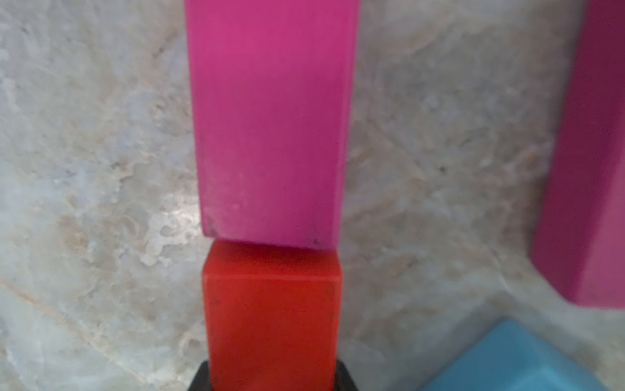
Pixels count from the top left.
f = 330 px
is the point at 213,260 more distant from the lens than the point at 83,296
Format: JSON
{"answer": false}
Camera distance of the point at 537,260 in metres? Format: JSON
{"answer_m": 0.077}
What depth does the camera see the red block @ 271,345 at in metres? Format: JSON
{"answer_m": 0.074}
